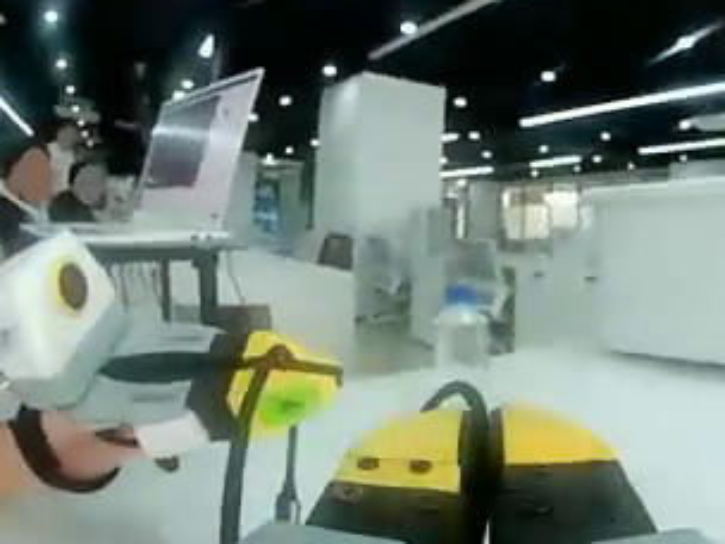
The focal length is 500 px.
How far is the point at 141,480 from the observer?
356mm

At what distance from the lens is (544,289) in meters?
2.948

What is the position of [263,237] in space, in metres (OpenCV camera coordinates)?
(-1.119, -0.350, 5.621)

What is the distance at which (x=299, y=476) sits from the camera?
40.0 cm

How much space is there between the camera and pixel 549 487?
0.244ft

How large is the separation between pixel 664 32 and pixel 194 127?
4.289 metres

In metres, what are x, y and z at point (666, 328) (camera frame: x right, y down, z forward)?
(0.438, 0.102, 0.650)

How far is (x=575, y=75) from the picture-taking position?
4590 millimetres

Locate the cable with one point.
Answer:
(475, 404)

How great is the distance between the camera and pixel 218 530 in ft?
0.999

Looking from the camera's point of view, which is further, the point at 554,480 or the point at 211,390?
the point at 211,390

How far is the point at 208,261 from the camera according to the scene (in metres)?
0.865

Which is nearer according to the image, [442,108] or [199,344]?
[199,344]

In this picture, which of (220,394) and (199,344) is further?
(199,344)

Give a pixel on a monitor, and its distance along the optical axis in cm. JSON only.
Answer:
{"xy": [206, 144], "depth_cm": 76.4}

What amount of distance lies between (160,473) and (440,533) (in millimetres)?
380

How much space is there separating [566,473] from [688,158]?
228.62 inches

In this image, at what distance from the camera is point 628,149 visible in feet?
15.530

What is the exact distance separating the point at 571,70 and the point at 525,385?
192.80 inches
